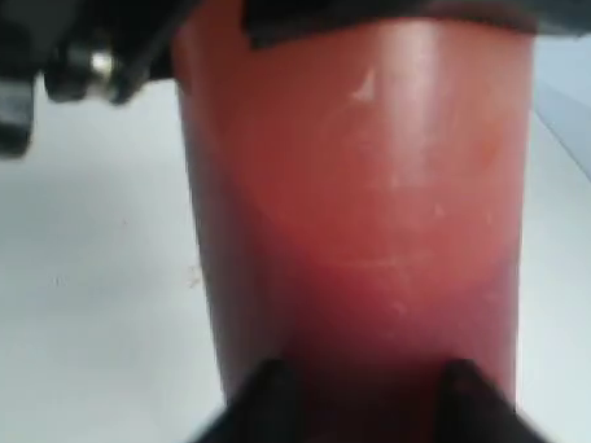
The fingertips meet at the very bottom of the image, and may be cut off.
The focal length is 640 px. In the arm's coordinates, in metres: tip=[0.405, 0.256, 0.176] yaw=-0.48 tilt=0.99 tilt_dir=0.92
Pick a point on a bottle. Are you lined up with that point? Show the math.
Bottle: pixel (358, 209)
Going straight down, the gripper lands at: (364, 439)
Offset right in the image ≈ -0.014 m
Offset up in the image ≈ 0.020 m
Image right, in the arm's axes = (cos(yaw), sin(yaw)) = (cos(-0.48), sin(-0.48)) = (0.887, -0.462)
Image up, in the arm's axes = (-sin(yaw), cos(yaw)) = (0.462, 0.887)
Move = offset right × image right + offset up × image up = -0.014 × (0.887, -0.462) + 0.020 × (0.462, 0.887) = (-0.003, 0.024) m
New position = tip + move = (0.405, 0.256) + (-0.003, 0.024) = (0.402, 0.280) m
Length of the move = √((-0.003)² + 0.024²) = 0.024 m
Lined up (within 0.02 m)? 0.024 ≥ 0.02, so no
